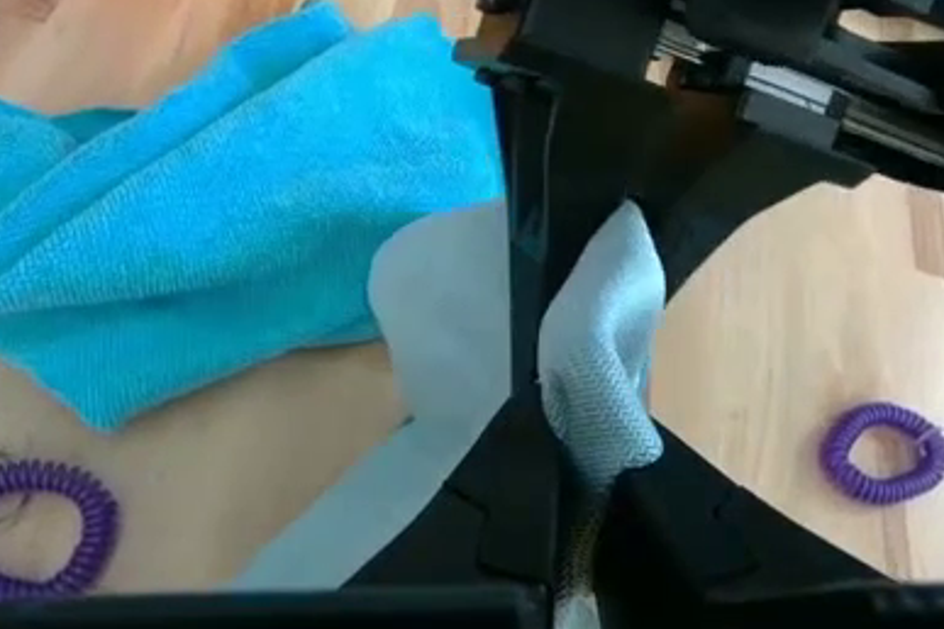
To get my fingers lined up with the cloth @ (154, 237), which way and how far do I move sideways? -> 11.8cm to the left
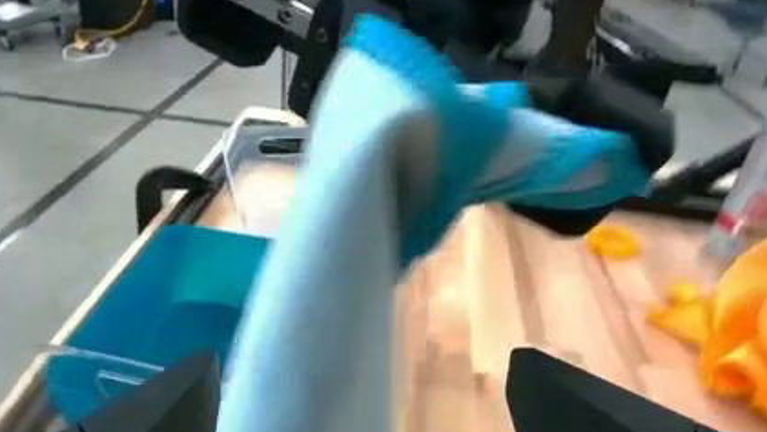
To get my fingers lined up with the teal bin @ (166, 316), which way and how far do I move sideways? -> 12.9cm to the left
